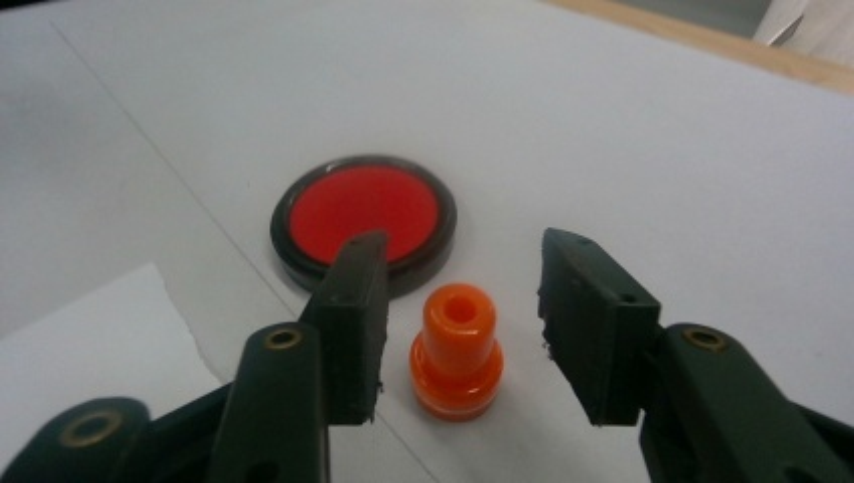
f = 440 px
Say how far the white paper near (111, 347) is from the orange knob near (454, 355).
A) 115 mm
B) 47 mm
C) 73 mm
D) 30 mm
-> A
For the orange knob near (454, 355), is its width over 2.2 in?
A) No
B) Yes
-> A
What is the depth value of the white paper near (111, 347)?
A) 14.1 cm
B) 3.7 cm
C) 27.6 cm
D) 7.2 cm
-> A
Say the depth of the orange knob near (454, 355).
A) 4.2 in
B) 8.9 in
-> A
